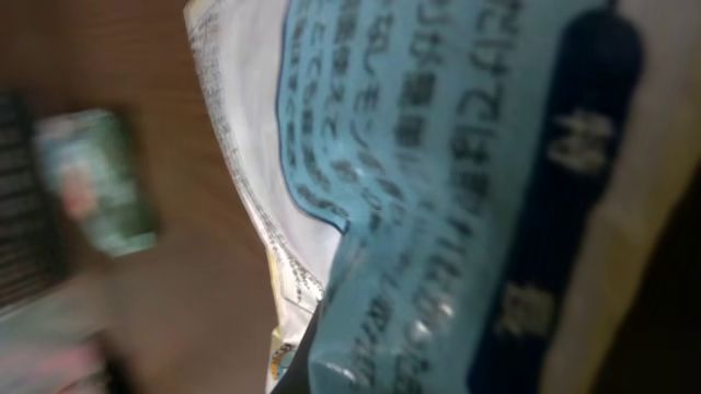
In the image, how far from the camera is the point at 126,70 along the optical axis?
9.99 inches

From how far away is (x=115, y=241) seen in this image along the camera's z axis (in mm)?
286

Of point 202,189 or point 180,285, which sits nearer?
point 202,189

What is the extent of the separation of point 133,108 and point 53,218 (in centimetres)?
47.1

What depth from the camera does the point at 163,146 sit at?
24.1cm

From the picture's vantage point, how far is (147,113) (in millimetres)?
246

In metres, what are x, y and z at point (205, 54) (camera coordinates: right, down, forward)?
(-0.070, -0.069, 0.173)

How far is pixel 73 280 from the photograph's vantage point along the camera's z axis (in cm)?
64.6

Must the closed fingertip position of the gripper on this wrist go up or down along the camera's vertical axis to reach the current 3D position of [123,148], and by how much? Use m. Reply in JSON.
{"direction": "up", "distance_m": 0.072}

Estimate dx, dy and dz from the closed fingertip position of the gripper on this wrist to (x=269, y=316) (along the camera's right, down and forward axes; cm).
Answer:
(-4.2, 3.2, 10.1)

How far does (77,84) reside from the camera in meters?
0.35

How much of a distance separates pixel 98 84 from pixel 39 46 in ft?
0.65

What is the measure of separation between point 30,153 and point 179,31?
1.707ft

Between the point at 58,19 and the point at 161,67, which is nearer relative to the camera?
the point at 161,67

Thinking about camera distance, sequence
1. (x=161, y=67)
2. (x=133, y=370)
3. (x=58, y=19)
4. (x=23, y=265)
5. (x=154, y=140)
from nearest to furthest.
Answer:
(x=161, y=67) → (x=154, y=140) → (x=58, y=19) → (x=133, y=370) → (x=23, y=265)

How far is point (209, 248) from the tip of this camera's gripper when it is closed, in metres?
0.16

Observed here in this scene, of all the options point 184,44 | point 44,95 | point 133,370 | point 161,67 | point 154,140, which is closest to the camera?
point 184,44

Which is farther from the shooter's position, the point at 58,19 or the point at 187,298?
the point at 58,19

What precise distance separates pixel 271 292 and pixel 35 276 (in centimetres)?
63.0

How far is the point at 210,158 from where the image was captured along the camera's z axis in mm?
199

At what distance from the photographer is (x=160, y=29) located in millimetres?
203

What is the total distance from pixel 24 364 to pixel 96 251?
784mm

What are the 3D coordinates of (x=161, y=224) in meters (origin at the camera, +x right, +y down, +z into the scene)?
(-0.147, 0.023, 0.280)

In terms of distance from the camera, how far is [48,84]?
43.6 centimetres

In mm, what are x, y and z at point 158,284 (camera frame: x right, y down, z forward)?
(-174, 82, 325)

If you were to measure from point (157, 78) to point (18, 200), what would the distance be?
1.648 ft
